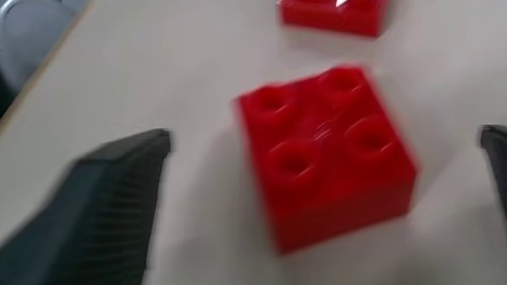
The width across the red block works out to three centimetres.
